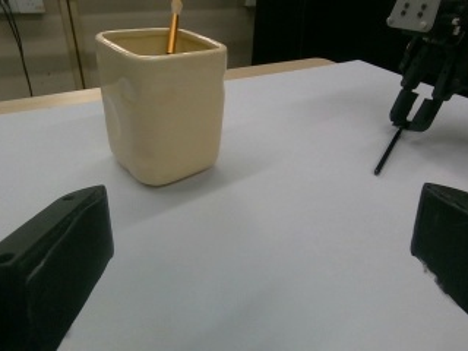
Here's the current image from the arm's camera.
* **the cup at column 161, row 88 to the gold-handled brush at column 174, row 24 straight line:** 9.2cm
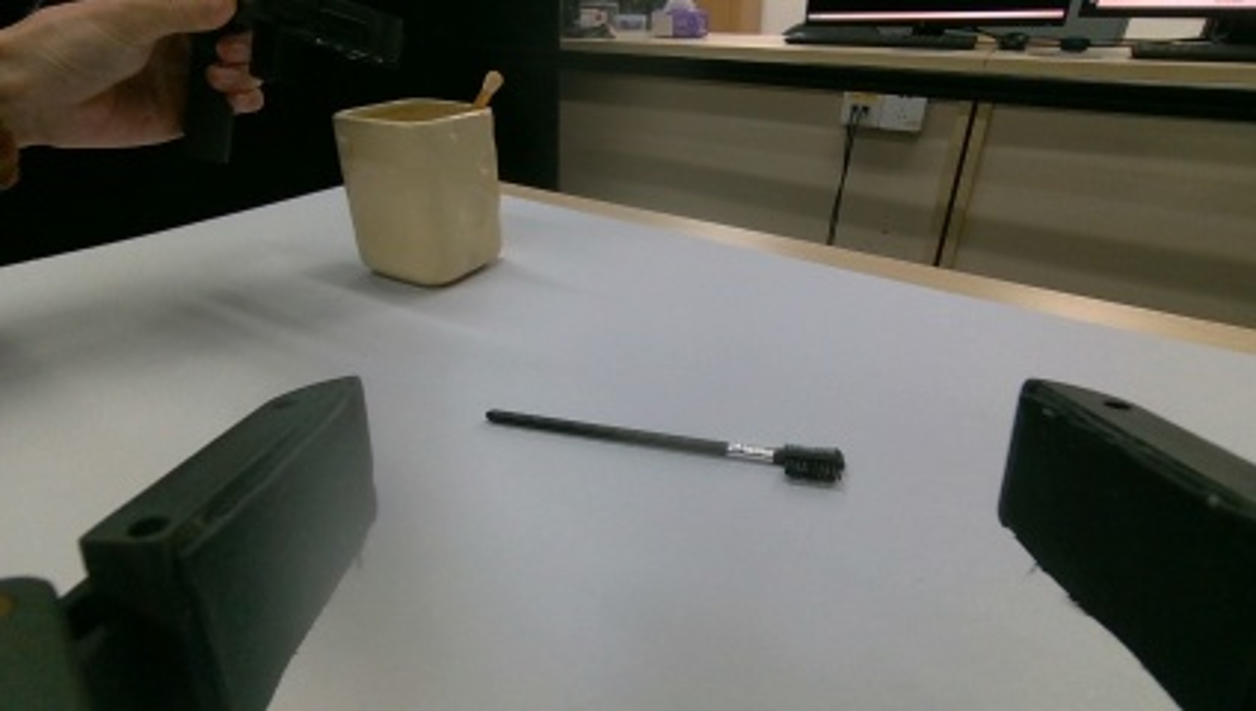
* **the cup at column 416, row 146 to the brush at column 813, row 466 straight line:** 29.5cm
